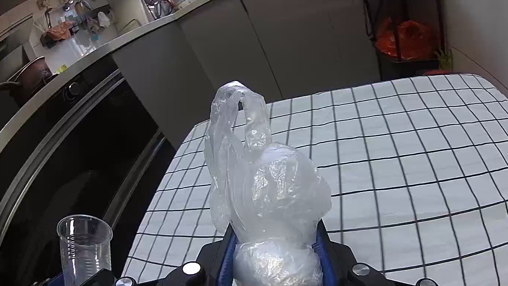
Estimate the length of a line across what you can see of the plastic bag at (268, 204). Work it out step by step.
True size ≈ 6.3 cm
Opposite edges: (211, 211), (330, 197)
Apparent size = sqrt((330 - 211)^2 + (211 - 197)^2) = 120 px
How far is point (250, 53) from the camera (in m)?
1.01
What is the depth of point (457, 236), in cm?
16.2
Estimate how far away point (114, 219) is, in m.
0.56
